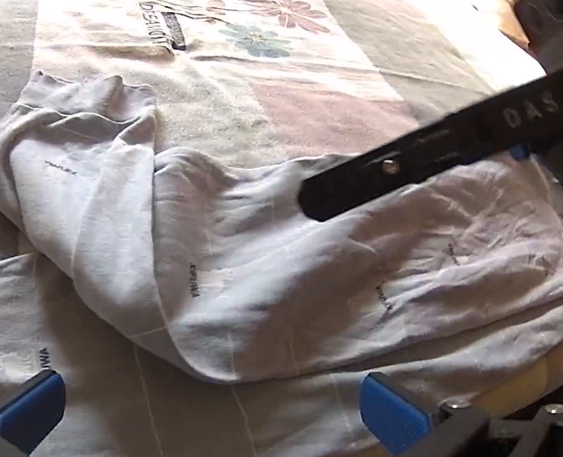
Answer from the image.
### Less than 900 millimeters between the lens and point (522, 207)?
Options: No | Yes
Yes

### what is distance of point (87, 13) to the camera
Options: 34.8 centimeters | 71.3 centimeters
34.8 centimeters

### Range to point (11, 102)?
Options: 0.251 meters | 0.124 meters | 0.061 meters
0.251 meters

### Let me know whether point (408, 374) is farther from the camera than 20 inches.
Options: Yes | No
No

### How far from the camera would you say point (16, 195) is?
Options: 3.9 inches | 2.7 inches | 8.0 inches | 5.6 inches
8.0 inches

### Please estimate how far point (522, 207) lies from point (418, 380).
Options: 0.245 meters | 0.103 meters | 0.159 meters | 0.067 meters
0.245 meters

